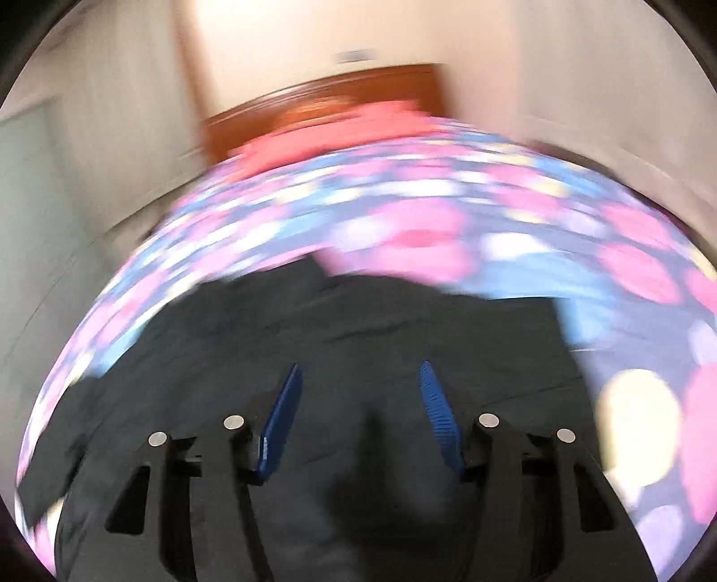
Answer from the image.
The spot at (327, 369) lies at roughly twenty centimetres from the camera.
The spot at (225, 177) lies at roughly one hundred thirteen centimetres from the camera.
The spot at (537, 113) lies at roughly fifty-two centimetres from the camera.
